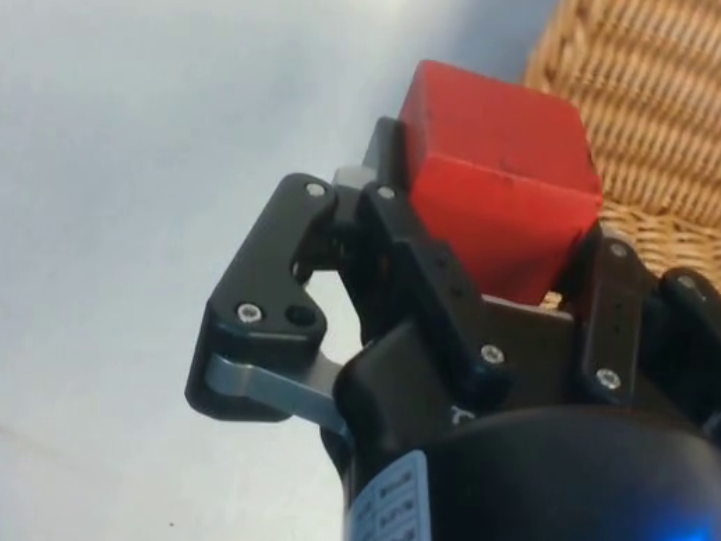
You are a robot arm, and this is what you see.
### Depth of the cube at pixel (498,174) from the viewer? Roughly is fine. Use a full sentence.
Relative to the camera, the cube at pixel (498,174) sits at a depth of 19 cm.

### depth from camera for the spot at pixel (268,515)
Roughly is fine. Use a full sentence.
Measured from the camera, the spot at pixel (268,515) is 58 cm away.

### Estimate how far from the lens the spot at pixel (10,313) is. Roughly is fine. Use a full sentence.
The estimated depth of the spot at pixel (10,313) from the camera is 45 cm.

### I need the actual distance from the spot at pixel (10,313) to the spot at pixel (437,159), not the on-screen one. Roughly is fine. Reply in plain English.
Straight-line distance, the spot at pixel (10,313) to the spot at pixel (437,159): 33 cm.

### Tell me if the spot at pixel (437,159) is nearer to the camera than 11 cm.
No.

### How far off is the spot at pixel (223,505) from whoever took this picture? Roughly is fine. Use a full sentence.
The spot at pixel (223,505) appears at a camera distance of 57 cm.

